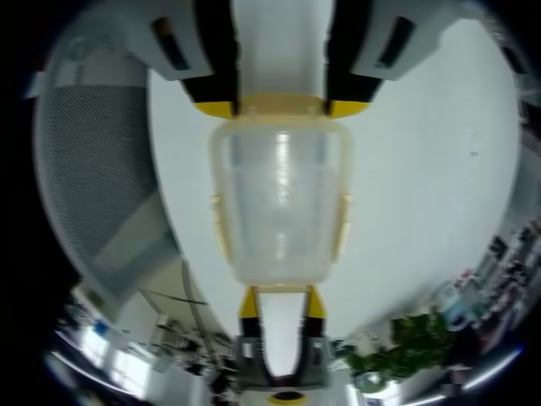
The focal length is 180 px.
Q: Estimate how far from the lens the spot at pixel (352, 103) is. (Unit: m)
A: I'd say 0.082 m.
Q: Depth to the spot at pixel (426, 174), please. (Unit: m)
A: The depth is 0.214 m.
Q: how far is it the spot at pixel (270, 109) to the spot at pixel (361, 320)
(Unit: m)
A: Around 0.606 m, point to point.
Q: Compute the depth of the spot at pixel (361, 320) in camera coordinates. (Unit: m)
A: That's 0.424 m.
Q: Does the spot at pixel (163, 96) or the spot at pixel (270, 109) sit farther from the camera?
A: The spot at pixel (163, 96) is farther.
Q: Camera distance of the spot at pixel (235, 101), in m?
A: Around 0.088 m.
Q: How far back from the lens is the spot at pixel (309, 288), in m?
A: Roughly 0.183 m from the viewpoint.
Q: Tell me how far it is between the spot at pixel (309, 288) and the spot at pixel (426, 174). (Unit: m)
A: Just about 0.256 m.
